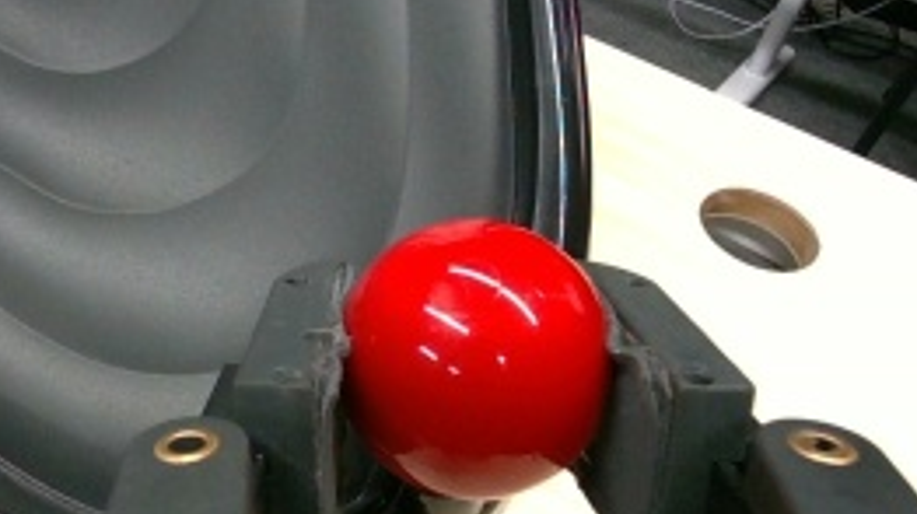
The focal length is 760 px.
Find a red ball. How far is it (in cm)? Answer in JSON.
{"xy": [477, 323], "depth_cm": 8.4}
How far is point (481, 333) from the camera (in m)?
0.084
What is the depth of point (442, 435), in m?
0.084
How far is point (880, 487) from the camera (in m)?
0.064
